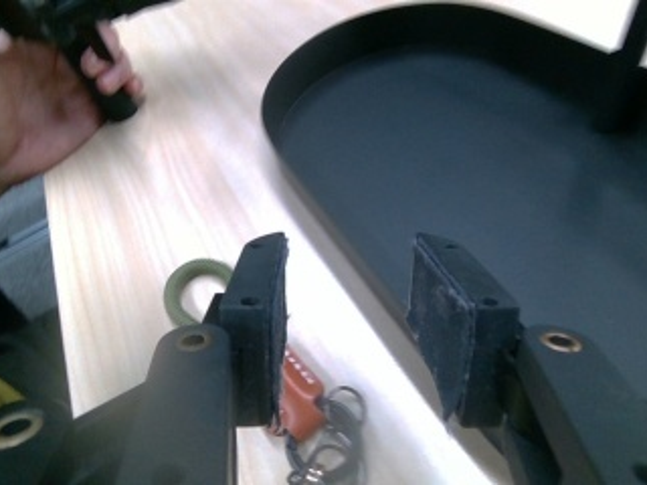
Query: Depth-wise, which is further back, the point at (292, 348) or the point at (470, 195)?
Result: The point at (470, 195) lies farther out.
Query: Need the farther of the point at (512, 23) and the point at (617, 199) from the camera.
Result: I think the point at (512, 23).
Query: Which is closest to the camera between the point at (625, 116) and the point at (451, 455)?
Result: The point at (451, 455) is nearer the lens.
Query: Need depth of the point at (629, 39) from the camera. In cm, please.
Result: That's 18.1 cm.
